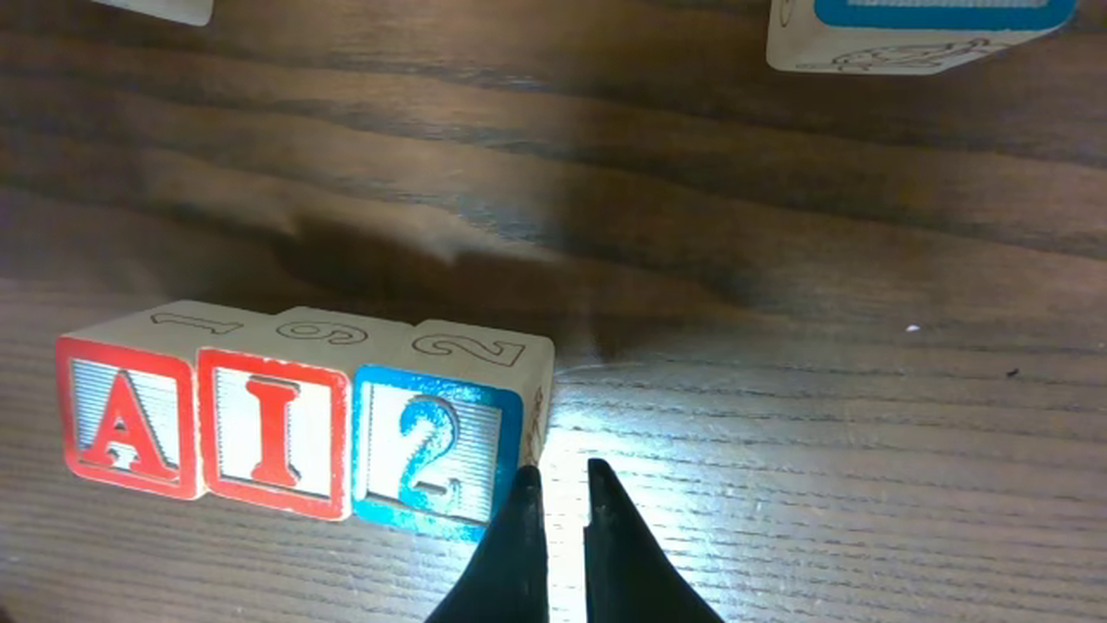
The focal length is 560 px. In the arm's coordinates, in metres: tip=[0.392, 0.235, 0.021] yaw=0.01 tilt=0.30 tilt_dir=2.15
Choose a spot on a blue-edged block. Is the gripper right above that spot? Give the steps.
Blue-edged block: pixel (436, 424)
Going straight down, the gripper lands at: (569, 447)
Error right in the image ≈ -0.018 m
Error up in the image ≈ 0.016 m
Image right, in the arm's axes = (cos(yaw), sin(yaw)) = (cos(0.01), sin(0.01)) = (1.000, 0.010)
Image up, in the arm's axes = (-sin(yaw), cos(yaw)) = (-0.010, 1.000)
Move = error right × image right + error up × image up = -0.018 × (1.000, 0.010) + 0.016 × (-0.010, 1.000) = (-0.018, 0.016) m
Goal = tip + move = (0.392, 0.235) + (-0.018, 0.016) = (0.374, 0.251) m
Distance to move = √((-0.018)² + 0.016²) = 0.024 m
Lined up (within 0.02 m)? 0.024 ≥ 0.02, so no
